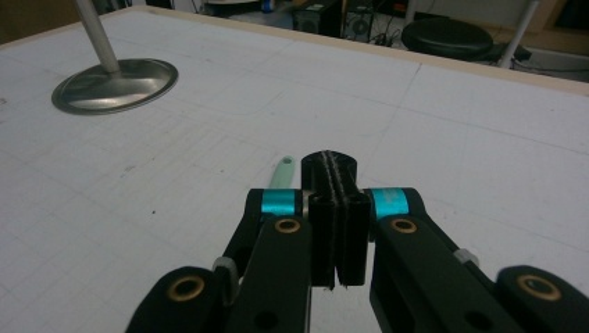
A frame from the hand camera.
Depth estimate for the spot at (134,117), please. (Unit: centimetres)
33 centimetres.
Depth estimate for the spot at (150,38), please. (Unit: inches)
20 inches.
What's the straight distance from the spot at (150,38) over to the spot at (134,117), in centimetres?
25 centimetres.
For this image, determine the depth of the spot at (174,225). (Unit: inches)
9 inches.
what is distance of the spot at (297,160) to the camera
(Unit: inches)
11 inches.
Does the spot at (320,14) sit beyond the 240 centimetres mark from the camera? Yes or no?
No.
